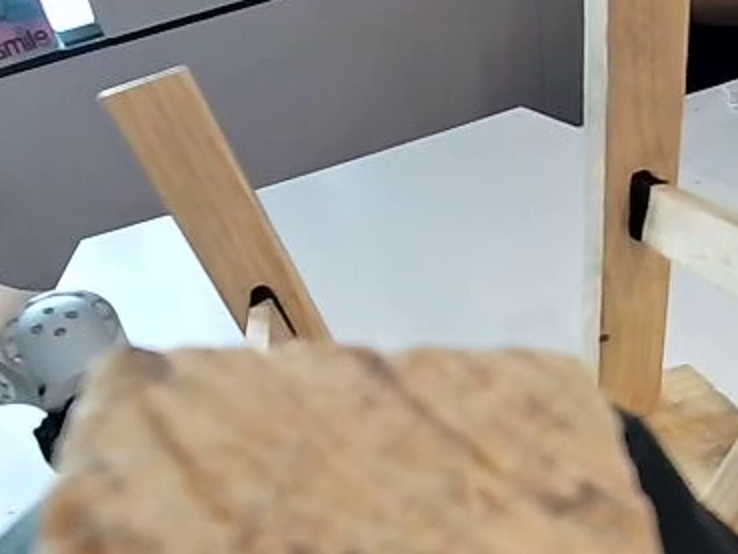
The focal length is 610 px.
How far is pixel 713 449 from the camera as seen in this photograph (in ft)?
0.93

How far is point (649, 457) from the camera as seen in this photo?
6.8 cm

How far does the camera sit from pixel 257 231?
0.27 m

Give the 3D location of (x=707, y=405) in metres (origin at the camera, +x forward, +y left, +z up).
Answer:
(0.310, -0.173, -0.066)

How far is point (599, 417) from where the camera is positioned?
69 millimetres

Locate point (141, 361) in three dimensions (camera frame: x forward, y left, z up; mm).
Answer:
(68, 26, -10)

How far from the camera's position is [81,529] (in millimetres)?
56

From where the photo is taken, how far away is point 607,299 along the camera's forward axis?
289mm

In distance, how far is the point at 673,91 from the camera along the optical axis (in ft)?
0.86

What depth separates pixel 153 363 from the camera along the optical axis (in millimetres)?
68

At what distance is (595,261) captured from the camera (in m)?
0.29

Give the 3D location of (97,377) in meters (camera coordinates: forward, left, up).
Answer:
(0.068, 0.031, -0.011)
